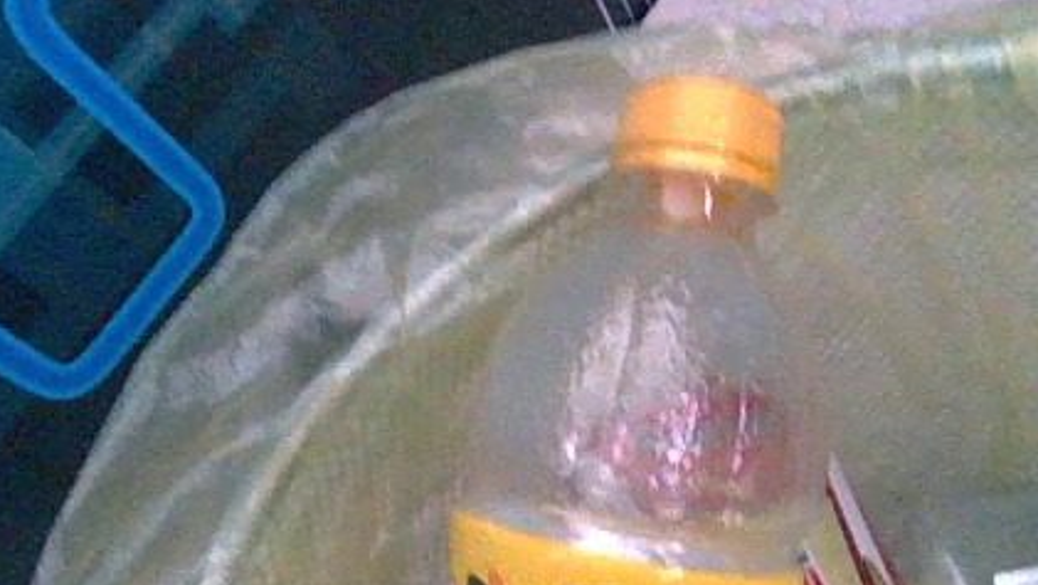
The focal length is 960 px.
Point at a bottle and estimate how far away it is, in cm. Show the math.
Position in the image: (632, 519)
Opposite edges: (463, 492), (794, 561)
Size in pixels = sqrt((794 - 463)^2 + (561 - 492)^2) = 338 px
Real size: about 5.6 cm
Depth = focal length * real size / size in pixels = 960 * 5.6 / 338 = 15.9 cm
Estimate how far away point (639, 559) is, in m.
0.146
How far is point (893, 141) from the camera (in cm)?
18.5
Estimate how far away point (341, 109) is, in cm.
50.8
